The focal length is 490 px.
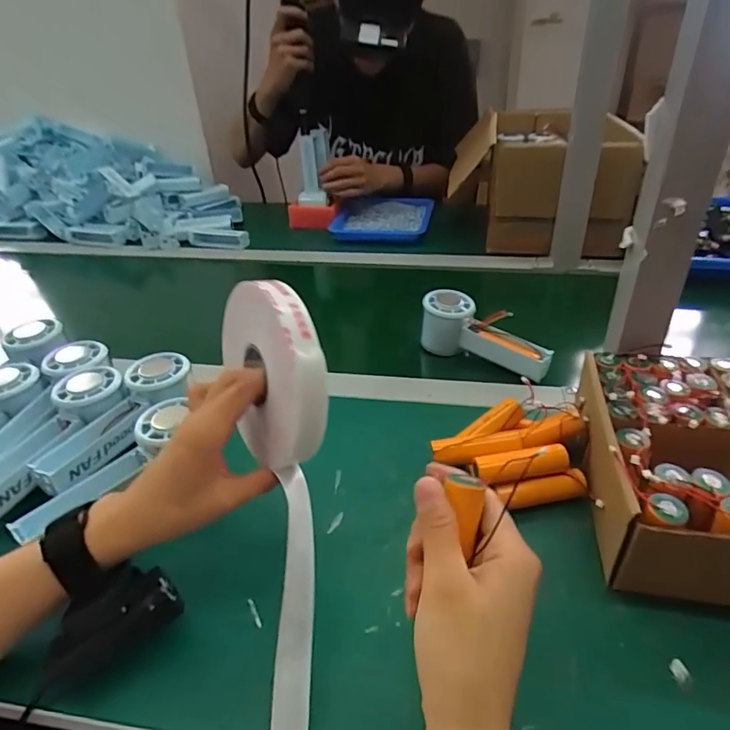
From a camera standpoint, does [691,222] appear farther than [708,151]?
Yes

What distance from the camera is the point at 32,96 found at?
103.7cm

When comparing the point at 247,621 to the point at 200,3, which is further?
the point at 200,3

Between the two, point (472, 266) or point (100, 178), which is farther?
point (100, 178)

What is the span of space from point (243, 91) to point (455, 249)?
0.51 m

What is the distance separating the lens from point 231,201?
1020 millimetres

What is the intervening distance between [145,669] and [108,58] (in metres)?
1.04

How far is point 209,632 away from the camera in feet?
1.07

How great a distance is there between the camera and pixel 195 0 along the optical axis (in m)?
0.90

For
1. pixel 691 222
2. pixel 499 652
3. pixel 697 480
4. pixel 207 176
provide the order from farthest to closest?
1. pixel 207 176
2. pixel 691 222
3. pixel 697 480
4. pixel 499 652

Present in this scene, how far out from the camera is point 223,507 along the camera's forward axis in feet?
1.03

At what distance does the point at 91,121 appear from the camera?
1.05m

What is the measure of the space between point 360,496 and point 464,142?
0.84 meters

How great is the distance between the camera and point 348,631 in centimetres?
31.5

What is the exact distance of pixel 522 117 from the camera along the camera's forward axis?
0.94 meters

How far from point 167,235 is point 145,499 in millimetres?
681

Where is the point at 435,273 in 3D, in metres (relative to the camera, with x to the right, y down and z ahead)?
(0.115, -0.147, 0.784)

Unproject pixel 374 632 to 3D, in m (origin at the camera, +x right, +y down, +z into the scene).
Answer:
(0.006, 0.168, 0.314)

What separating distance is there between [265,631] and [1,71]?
1231 mm

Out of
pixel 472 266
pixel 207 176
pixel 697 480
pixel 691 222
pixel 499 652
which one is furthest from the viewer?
pixel 207 176

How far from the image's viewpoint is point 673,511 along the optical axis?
28.5cm

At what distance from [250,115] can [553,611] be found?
37.46 inches

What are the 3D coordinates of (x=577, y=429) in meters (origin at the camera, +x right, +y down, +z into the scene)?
(0.172, 0.051, 0.390)
